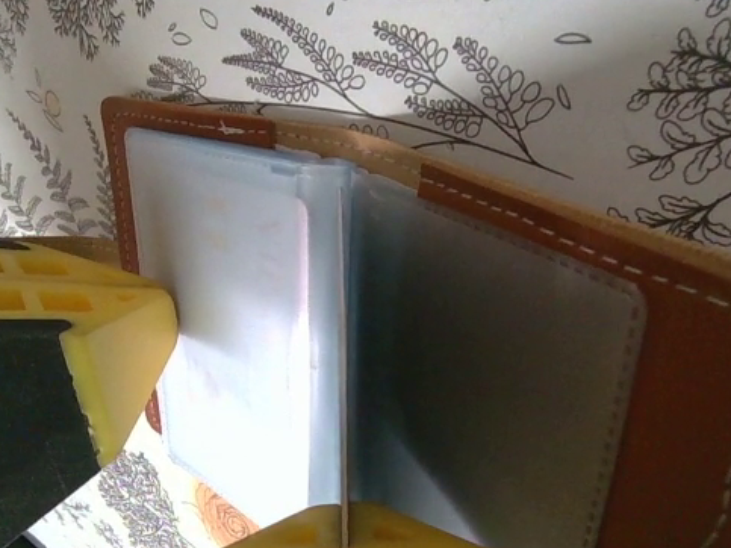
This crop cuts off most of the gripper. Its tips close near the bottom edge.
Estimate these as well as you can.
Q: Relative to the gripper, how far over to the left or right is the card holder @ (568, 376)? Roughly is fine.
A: It's 3 centimetres to the right.
